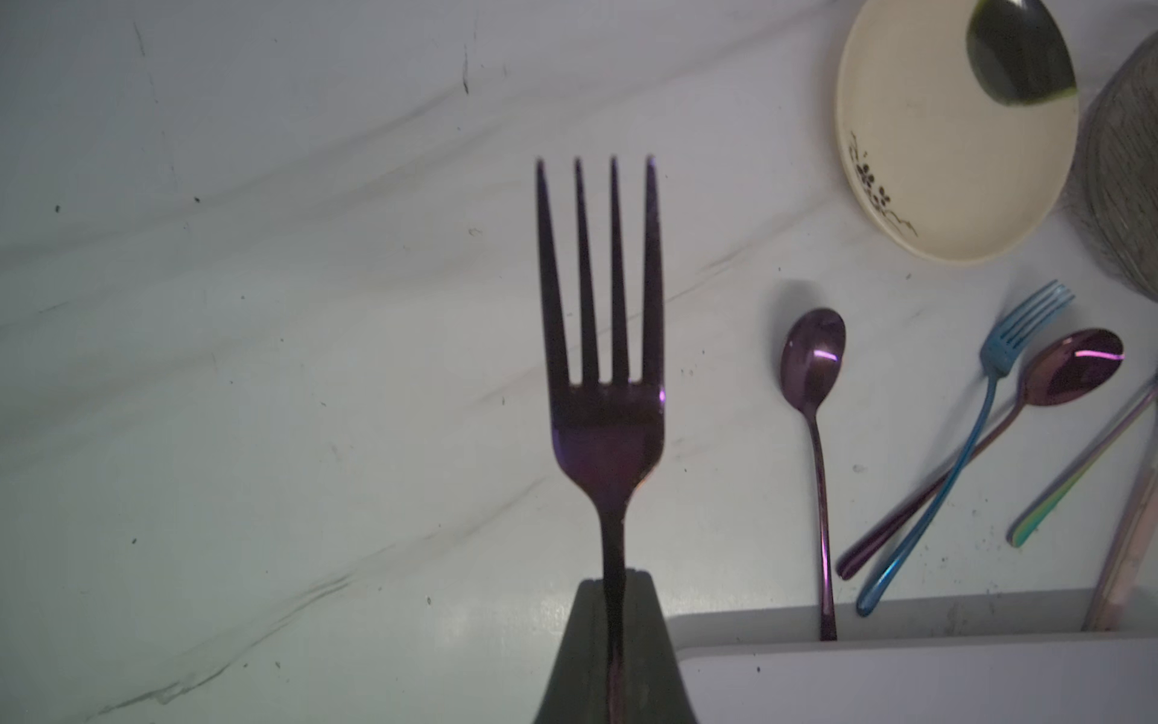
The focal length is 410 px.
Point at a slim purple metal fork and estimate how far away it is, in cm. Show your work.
Location: (605, 418)
Edges: (553, 442), (663, 437)
Apparent size = √((663 − 553)² + (442 − 437)²) = 110 px
Real size ≈ 2.5 cm
Distance = focal length × real size / apparent size = 410 × 2.5 / 110 = 9.3 cm
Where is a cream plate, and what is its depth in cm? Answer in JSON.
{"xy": [955, 164], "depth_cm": 23.0}
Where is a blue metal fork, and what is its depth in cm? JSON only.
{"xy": [1011, 335], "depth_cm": 24.6}
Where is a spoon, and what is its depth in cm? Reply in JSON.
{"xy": [814, 348], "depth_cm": 20.7}
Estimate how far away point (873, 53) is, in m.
0.22
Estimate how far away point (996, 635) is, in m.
0.26
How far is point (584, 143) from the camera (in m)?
0.20
